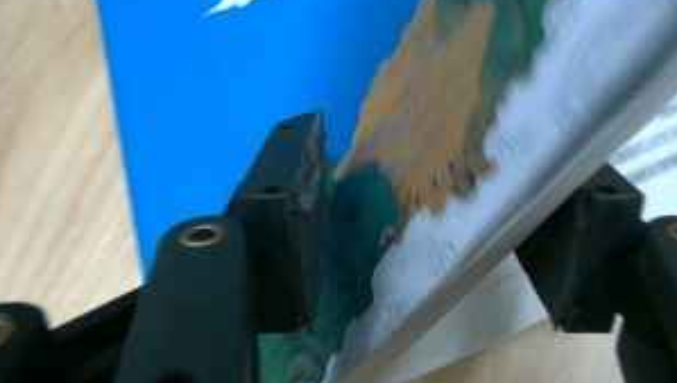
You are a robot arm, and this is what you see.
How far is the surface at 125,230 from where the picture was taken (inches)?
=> 6.4 in
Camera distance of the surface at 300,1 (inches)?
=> 7.3 in
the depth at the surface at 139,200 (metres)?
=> 0.166 m
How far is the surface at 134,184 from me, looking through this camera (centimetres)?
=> 16.9 cm
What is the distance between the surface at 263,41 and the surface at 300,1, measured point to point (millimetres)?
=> 22 mm
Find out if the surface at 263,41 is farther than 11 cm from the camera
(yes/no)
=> Yes
